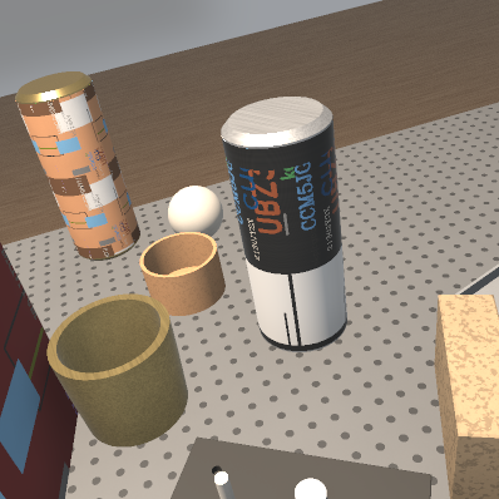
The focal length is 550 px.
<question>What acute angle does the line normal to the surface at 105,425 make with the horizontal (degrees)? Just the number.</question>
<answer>4</answer>
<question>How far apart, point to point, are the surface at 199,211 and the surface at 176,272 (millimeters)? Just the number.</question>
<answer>49</answer>
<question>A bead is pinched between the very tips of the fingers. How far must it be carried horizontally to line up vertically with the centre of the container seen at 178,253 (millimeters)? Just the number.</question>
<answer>243</answer>
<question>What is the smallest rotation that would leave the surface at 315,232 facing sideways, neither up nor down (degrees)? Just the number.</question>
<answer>0</answer>
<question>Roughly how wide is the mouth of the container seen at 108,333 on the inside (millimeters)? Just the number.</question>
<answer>53</answer>
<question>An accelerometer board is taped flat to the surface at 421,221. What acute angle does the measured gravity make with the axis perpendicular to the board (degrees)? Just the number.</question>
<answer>0</answer>
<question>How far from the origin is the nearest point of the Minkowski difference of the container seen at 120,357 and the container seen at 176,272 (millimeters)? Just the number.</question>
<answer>43</answer>
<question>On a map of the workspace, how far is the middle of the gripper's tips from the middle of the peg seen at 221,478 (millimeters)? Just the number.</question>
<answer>64</answer>
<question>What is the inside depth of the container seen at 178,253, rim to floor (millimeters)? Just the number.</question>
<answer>28</answer>
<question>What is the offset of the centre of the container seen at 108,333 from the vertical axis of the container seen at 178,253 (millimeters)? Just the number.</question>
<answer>99</answer>
